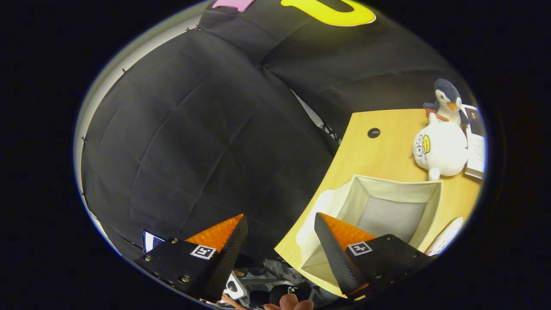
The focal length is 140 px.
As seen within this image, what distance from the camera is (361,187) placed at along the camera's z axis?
0.294m

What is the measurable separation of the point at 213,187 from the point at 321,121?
88.0 centimetres

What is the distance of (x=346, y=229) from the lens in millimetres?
99

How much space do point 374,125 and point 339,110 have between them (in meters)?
0.304

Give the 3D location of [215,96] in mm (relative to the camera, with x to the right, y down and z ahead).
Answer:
(-369, -426, 681)

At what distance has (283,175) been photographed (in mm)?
871

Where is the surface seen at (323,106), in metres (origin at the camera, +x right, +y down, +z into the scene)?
(0.275, -0.390, 0.806)

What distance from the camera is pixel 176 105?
0.588 meters

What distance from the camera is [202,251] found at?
61mm

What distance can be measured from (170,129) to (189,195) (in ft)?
1.413

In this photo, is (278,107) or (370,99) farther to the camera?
(278,107)

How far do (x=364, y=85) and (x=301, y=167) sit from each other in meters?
0.664

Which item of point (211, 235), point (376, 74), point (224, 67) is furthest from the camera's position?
point (224, 67)

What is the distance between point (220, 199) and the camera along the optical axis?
725mm

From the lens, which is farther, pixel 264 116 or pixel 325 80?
pixel 264 116

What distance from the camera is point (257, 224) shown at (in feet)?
2.637

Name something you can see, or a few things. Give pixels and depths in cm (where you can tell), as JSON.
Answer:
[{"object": "booklet", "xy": [475, 142]}, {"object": "wooden table", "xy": [379, 155], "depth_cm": 40.2}, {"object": "white plush toy", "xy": [441, 148]}, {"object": "storage box", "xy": [424, 205]}, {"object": "penguin plush", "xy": [447, 101]}]

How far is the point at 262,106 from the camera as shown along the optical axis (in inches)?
30.79
